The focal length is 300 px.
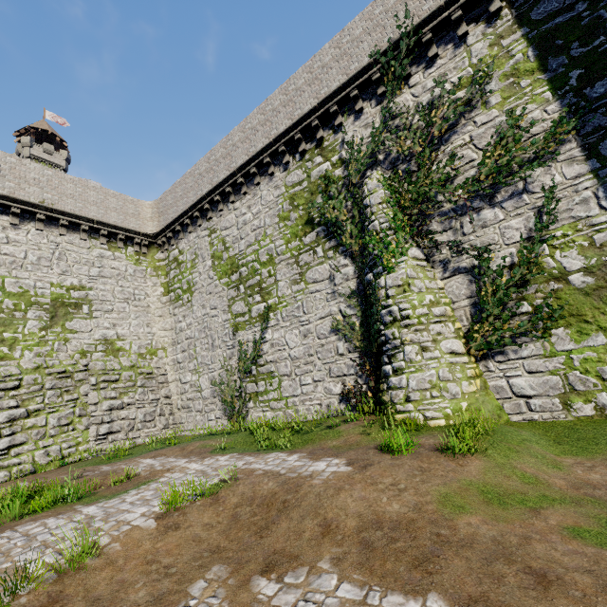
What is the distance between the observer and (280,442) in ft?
33.2

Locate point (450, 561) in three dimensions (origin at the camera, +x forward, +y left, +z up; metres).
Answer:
(3.71, -1.79, -3.16)

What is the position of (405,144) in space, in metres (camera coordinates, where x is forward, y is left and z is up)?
(10.98, -3.69, 5.75)

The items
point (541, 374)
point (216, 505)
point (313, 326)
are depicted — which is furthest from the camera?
point (313, 326)

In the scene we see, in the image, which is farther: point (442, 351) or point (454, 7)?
point (454, 7)

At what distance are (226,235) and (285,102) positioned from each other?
7.25 metres

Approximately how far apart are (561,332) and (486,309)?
1.88m

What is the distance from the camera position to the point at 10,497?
28.7 feet

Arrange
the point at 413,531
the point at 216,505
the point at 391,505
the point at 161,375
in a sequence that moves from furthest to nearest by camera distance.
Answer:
the point at 161,375 → the point at 216,505 → the point at 391,505 → the point at 413,531

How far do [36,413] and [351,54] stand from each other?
20.5m

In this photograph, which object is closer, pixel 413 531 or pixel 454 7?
pixel 413 531

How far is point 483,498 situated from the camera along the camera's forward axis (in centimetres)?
504

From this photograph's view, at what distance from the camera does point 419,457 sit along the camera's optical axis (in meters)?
6.36

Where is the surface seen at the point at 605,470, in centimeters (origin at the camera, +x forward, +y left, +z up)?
(576, -573, -318)

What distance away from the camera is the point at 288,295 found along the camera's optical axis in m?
14.1

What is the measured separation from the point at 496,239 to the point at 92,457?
18.8 m

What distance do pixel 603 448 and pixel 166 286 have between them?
21229mm

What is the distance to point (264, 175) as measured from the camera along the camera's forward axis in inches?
620

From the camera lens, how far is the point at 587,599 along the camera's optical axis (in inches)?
118

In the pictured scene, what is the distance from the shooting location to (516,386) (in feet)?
28.8

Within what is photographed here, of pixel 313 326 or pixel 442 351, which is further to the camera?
pixel 313 326

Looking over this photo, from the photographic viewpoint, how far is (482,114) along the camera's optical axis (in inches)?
392

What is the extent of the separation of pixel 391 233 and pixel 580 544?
29.0 ft
